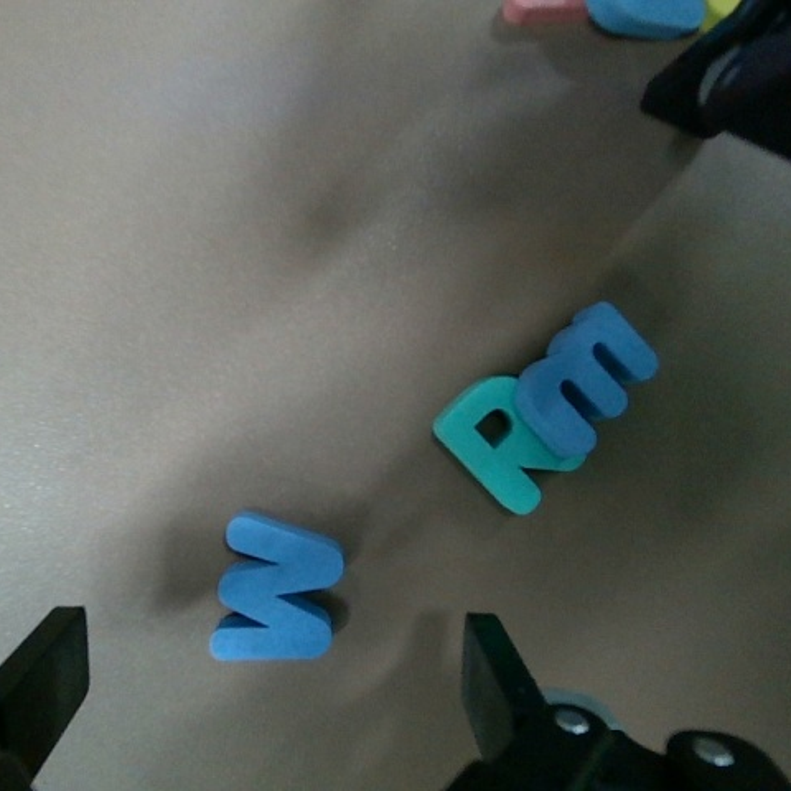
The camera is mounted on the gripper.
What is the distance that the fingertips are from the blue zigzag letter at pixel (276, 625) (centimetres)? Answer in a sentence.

The separation between the fingertips and the blue zigzag letter at pixel (276, 625) measures 0.5 centimetres.

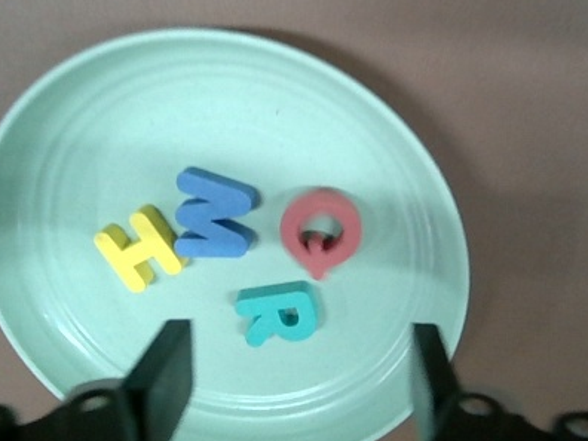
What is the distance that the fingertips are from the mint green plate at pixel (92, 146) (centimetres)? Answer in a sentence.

The separation between the fingertips and the mint green plate at pixel (92, 146) measures 12.8 centimetres.

